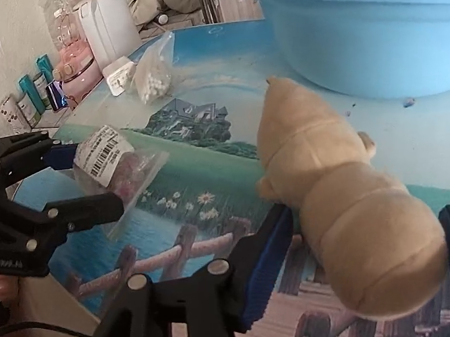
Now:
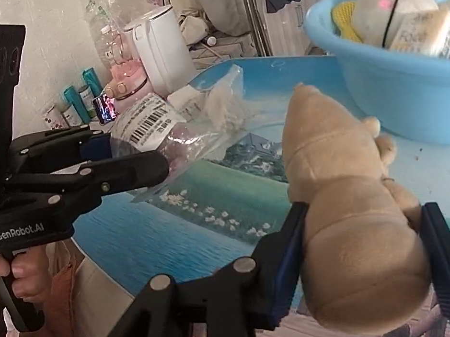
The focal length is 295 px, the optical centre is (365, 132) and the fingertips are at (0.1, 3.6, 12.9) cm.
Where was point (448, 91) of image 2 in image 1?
[382, 28]
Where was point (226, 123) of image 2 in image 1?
[149, 88]
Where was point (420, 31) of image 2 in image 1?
out of view
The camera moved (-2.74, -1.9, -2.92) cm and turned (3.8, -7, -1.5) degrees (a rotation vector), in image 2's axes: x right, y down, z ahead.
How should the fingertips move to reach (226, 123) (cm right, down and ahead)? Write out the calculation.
Match in image 1: (149, 88)
Lens distortion: too large to triangulate
Estimated depth ≈ 25.2 cm
Right of the camera ≈ -12.9 cm
Down from the camera ≈ -0.8 cm
From the fingertips = (right, down, depth) − fingertips = (-12.9, -0.8, 25.2) − (0.1, 3.6, 12.9) = (-13.0, -4.4, 12.3) cm
Between the fingers? no
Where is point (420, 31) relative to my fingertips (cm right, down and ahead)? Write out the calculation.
Match in image 1: out of view, so can't triangulate
Estimated depth ≈ 19.4 cm
Right of the camera ≈ 3.9 cm
Down from the camera ≈ -7.0 cm
From the fingertips = (right, down, depth) − fingertips = (3.9, -7.0, 19.4) − (0.1, 3.6, 12.9) = (3.8, -10.6, 6.5) cm
Between the fingers? no
